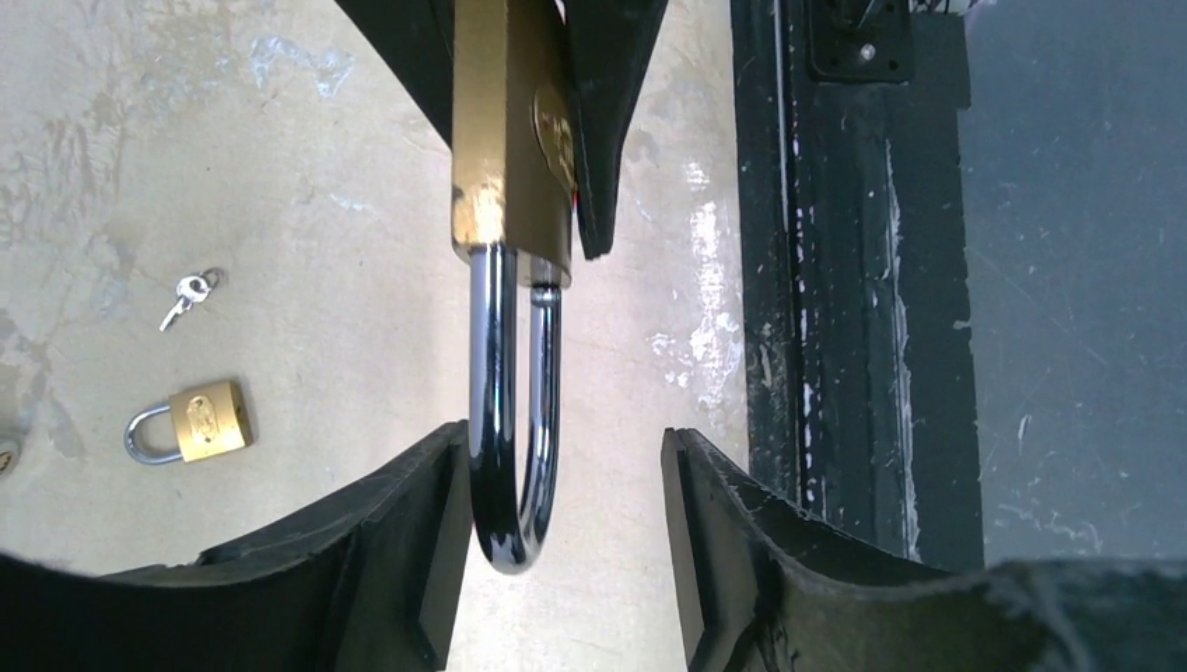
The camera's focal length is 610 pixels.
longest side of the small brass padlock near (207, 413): 64 mm
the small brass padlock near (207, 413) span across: 35 mm
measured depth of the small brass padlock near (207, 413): 313 mm
